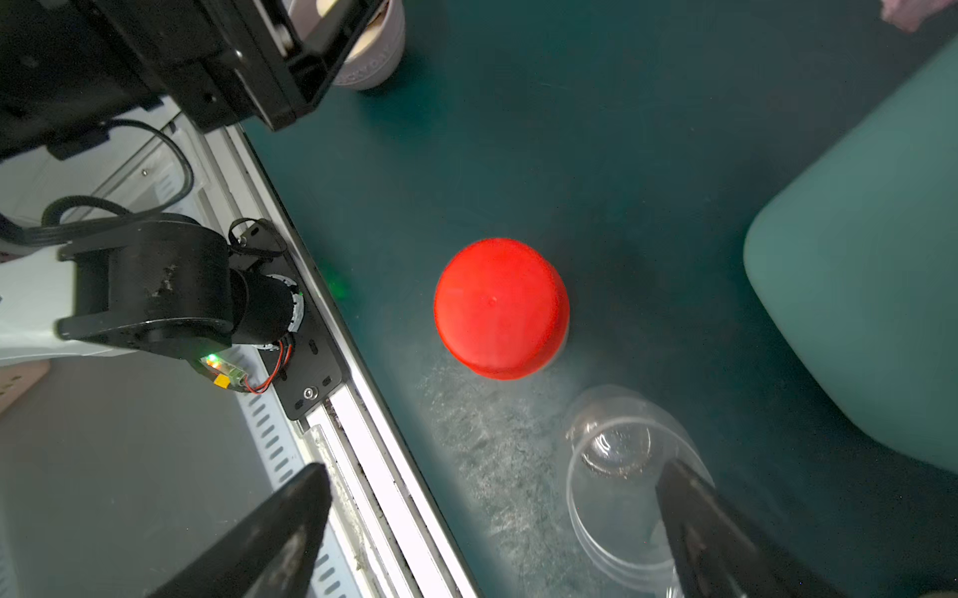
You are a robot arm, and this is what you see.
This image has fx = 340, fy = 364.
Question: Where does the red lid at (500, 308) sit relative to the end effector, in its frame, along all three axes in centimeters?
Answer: 0 cm right, then 1 cm up, then 9 cm forward

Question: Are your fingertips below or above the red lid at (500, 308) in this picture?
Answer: below

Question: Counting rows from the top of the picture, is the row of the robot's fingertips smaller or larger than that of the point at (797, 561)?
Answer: smaller

